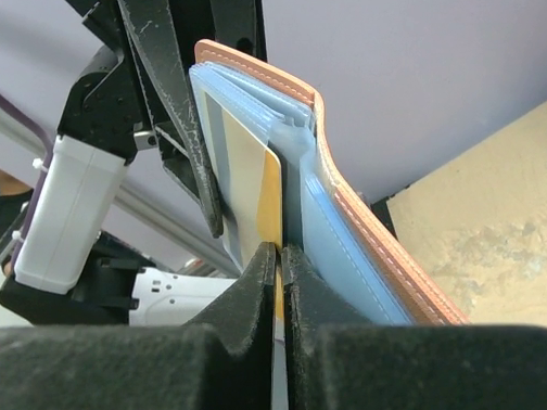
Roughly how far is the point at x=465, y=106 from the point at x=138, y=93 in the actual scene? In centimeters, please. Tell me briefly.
The point at x=465, y=106 and the point at x=138, y=93 sit about 55.5cm from each other.
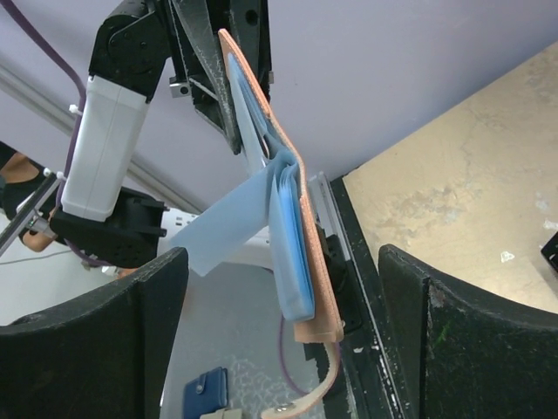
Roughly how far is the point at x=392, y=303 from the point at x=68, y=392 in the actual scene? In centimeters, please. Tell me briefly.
The point at x=392, y=303 and the point at x=68, y=392 sit about 10.2cm from each other.
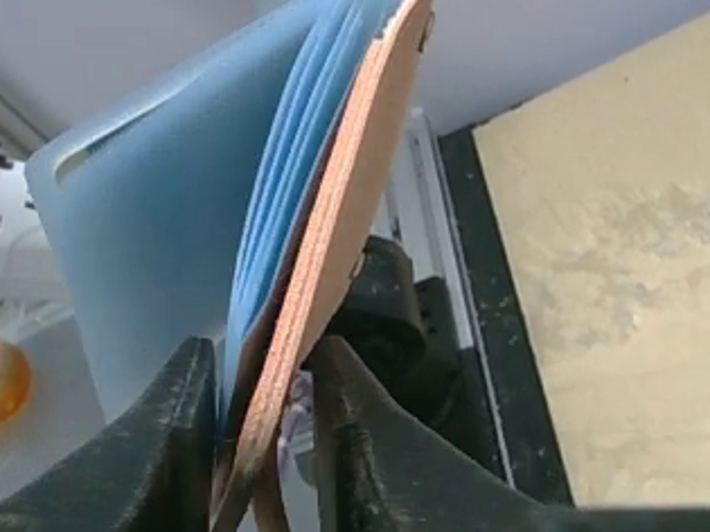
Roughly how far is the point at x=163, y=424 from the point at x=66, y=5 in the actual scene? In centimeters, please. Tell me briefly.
The point at x=163, y=424 and the point at x=66, y=5 sit about 66.4cm from each other.
